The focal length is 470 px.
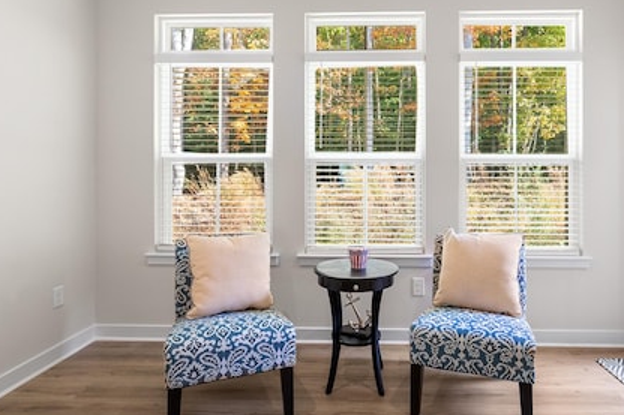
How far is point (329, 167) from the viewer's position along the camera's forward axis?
131 inches

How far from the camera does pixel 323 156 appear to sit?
3.31 m

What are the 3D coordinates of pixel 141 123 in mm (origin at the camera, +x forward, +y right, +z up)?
(3448, -1184, 602)

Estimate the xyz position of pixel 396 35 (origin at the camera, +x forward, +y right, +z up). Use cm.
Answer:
(323, 61, 123)

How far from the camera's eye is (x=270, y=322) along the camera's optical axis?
7.83ft

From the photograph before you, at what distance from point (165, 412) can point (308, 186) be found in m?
1.59

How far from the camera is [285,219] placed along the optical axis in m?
3.35

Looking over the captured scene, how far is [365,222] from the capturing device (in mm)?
3296

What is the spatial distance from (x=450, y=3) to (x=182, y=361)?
107 inches

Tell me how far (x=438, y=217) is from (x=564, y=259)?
903mm

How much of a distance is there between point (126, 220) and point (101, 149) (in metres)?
0.54

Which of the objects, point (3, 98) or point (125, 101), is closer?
point (3, 98)

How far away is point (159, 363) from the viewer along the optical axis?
313 cm

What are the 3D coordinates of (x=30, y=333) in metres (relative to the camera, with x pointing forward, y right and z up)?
(3.01, -1.63, -0.73)

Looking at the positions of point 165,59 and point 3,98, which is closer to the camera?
point 3,98

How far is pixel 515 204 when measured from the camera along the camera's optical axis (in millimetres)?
3148

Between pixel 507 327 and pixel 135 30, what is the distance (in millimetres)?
3094

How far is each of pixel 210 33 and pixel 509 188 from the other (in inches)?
95.0

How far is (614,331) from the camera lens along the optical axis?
3.06m

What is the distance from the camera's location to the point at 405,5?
3.12 metres

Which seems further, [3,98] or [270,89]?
[270,89]
